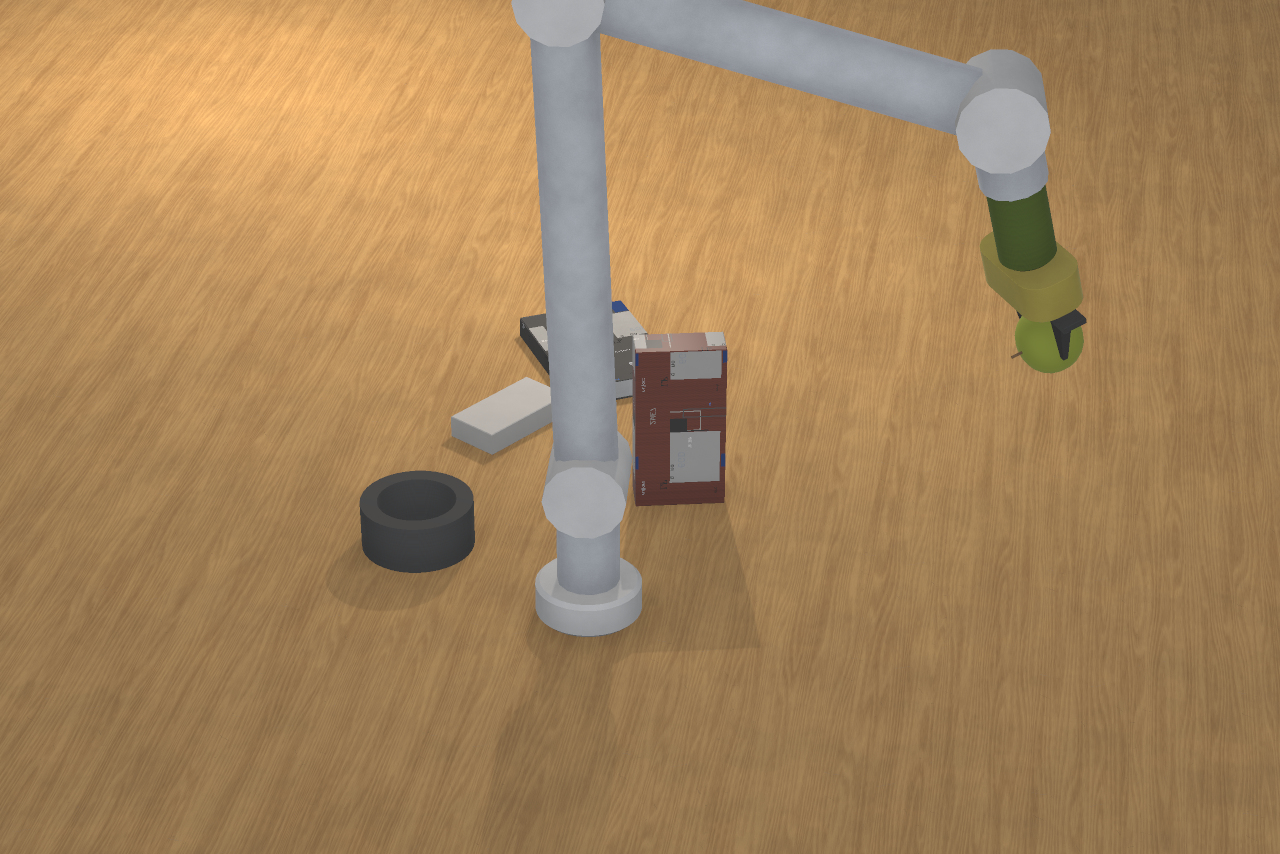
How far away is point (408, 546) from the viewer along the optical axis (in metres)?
2.619

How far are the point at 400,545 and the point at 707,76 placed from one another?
1246 mm

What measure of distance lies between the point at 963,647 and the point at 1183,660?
0.647 ft

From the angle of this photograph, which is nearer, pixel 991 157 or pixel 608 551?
pixel 991 157

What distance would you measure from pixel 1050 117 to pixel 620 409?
3.067 ft

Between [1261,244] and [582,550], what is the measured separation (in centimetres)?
111.4

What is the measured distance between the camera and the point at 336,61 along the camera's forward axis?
3724 millimetres

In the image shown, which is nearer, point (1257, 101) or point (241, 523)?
point (241, 523)

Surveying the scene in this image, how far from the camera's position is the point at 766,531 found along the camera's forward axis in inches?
106.22

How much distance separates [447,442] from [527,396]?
0.099 m

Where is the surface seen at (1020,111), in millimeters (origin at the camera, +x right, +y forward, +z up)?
(302, 2211, 251)

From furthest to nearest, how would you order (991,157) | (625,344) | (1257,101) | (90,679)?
(1257,101) > (625,344) > (90,679) > (991,157)

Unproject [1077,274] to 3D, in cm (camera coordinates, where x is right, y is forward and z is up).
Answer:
(36.5, 232.4, 12.7)

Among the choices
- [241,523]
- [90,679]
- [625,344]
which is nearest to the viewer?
[90,679]

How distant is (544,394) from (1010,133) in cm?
79.8

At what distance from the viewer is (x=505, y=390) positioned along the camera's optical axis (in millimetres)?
2891

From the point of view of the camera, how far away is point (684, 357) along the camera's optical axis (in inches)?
104.65

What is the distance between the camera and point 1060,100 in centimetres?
361.1

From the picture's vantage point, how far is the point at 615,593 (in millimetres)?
2539

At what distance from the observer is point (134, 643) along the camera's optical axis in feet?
8.304

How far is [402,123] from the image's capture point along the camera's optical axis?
3546mm

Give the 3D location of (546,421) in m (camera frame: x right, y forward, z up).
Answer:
(-0.097, 2.874, 0.006)

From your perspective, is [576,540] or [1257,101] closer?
[576,540]
